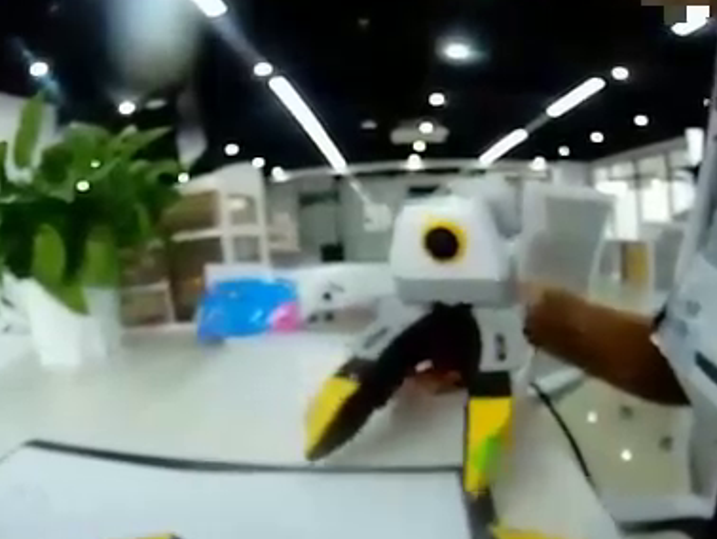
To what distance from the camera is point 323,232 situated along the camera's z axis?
527.3 centimetres

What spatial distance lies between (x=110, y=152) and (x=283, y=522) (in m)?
0.477

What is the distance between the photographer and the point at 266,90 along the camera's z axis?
12.641 ft

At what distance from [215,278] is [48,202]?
0.237 metres

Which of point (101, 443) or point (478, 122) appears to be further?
point (478, 122)

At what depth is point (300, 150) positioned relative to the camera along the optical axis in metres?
5.155

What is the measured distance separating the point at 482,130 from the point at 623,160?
2027mm

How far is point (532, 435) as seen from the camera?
0.212m

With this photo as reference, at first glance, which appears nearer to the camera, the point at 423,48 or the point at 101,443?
the point at 101,443

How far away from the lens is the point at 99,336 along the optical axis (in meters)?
0.451

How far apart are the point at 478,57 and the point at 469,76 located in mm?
353

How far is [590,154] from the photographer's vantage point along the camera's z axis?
503.5 cm

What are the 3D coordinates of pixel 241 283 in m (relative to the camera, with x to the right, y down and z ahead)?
(-0.146, 0.015, 0.493)

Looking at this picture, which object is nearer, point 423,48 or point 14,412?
point 14,412

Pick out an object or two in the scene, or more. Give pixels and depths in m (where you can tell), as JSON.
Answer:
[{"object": "person", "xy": [607, 342]}, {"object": "potted plant", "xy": [55, 228], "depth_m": 0.347}]

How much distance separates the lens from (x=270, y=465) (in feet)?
0.650

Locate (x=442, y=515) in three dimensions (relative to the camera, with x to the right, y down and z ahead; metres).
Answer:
(0.039, 0.104, 0.149)

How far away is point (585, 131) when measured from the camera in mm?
4453
